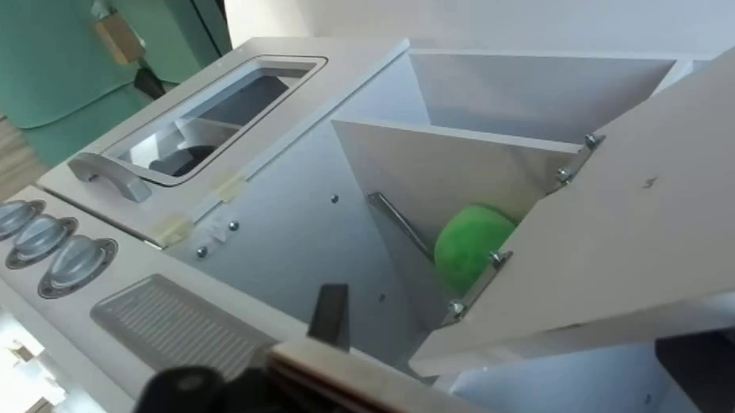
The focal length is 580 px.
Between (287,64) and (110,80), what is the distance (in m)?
1.73

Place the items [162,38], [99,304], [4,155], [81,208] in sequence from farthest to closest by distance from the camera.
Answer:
[4,155] → [162,38] → [81,208] → [99,304]

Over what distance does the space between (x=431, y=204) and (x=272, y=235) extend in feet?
0.44

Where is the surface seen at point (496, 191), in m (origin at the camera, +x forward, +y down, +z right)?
(0.407, -0.011, 0.091)

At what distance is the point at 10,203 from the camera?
1.790ft

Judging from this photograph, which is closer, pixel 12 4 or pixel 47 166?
pixel 12 4

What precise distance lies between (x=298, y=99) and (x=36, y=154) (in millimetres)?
1993

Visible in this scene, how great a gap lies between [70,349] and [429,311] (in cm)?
35.1

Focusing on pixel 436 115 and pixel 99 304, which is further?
pixel 436 115

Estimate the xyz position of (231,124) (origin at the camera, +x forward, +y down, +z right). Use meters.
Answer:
(0.624, -0.086, -0.142)

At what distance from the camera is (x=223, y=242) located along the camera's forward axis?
0.45 m

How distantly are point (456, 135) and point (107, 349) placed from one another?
0.841 ft

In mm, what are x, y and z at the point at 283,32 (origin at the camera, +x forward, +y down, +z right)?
(784, -230, -110)

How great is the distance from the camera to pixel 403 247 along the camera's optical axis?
556mm

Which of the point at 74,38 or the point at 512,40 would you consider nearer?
the point at 512,40

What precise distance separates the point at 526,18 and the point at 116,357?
1.383 ft

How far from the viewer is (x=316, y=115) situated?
19.44 inches

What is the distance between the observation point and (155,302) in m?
0.36

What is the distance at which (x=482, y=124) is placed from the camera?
0.53m

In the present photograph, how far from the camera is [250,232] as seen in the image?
1.534 feet

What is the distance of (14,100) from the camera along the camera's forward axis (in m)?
2.00

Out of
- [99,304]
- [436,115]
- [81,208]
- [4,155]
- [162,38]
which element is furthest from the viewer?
[4,155]

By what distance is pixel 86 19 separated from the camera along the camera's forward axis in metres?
2.01
